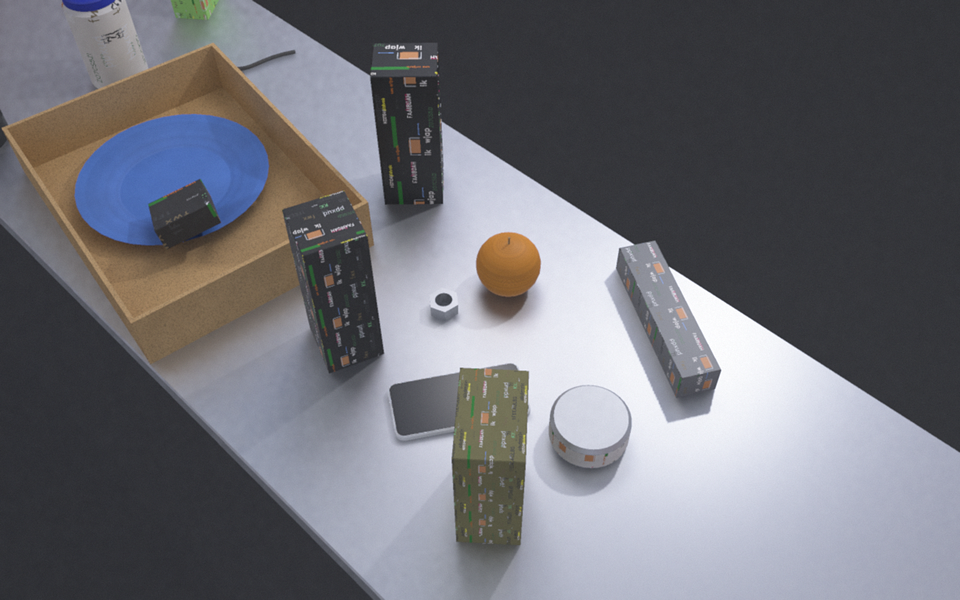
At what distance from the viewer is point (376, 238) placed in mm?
1173

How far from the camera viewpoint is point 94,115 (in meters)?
1.263

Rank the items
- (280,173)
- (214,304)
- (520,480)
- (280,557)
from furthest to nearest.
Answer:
1. (280,557)
2. (280,173)
3. (214,304)
4. (520,480)

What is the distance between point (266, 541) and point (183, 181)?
3.119ft

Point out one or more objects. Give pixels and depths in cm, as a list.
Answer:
- box (408, 121): 110.5 cm

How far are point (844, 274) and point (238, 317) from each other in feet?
5.780

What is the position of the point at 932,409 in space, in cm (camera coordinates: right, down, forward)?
(102.5, 24.7, 211.5)

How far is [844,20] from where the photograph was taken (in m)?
3.071

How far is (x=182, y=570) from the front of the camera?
6.174ft

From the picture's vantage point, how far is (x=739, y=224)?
8.153 feet

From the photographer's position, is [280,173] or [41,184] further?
[280,173]

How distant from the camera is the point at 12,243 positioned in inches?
96.68

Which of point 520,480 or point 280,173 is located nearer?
point 520,480

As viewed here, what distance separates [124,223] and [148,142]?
0.508 ft

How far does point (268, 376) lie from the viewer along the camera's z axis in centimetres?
104.1

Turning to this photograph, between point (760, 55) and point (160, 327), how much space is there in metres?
2.428

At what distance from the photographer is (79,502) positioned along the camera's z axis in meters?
1.979

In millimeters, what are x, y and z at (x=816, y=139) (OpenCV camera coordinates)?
(973, -465, 2700)
